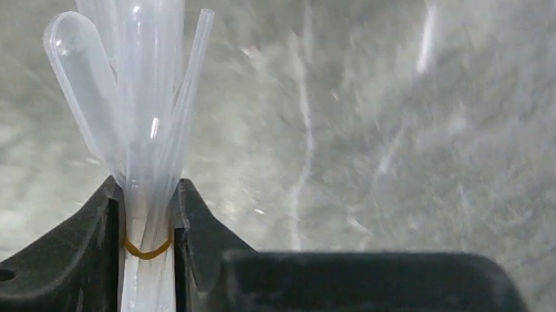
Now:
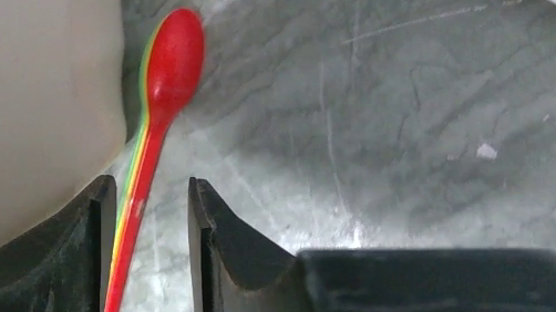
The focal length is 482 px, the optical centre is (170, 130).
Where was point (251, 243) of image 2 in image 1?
on the gripper
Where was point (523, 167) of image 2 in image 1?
[196, 17]
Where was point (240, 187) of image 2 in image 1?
[27, 80]
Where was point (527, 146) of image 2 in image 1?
[195, 2]
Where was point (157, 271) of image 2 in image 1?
out of view
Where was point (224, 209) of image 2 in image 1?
on the gripper
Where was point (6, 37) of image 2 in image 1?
out of view
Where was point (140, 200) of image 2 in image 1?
out of view
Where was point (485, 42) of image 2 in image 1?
out of view
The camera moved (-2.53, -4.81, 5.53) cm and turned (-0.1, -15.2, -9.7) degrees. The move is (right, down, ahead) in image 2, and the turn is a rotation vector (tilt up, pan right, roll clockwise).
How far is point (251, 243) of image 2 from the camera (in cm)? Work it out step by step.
In image 1: it moves with the camera, so can't triangulate
Depth by eye ≈ 9.2 cm
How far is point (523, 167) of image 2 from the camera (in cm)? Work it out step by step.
In image 1: (196, 17)
Lens distortion: small
With the camera's turn undone = (196, 17) rotated by (0.1, 15.2, 9.7) degrees = (349, 27)
Parallax in x = 349 − 523 = -174 px
Pixels from centre = 349 − 170 = 179 px
Depth = (focal length × move right − pixels from centre × move ahead) ÷ parallax = (482 × (-2.53) − 179 × 5.53) ÷ (-174) = (-1219.46 − 989.87) ÷ (-174) = -2209.33 ÷ (-174) = 12.7 cm
